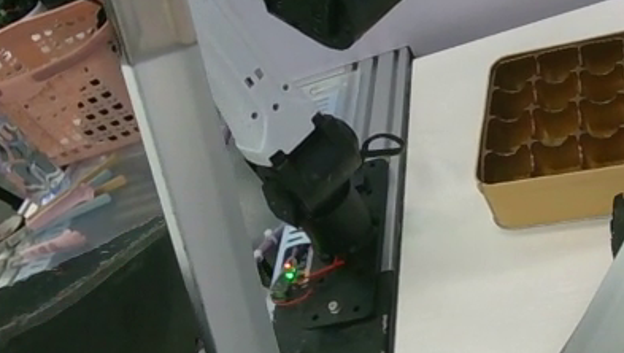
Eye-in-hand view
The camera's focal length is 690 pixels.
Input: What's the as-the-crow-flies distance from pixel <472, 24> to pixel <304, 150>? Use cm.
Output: 38.0 cm
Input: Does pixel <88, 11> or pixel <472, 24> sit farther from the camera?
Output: pixel <88, 11>
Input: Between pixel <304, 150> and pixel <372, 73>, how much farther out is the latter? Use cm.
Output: 29.8 cm
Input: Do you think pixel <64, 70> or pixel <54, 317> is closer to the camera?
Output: pixel <54, 317>
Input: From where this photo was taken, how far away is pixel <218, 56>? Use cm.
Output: 52.2 cm
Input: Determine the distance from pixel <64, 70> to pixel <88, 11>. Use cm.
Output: 18.2 cm
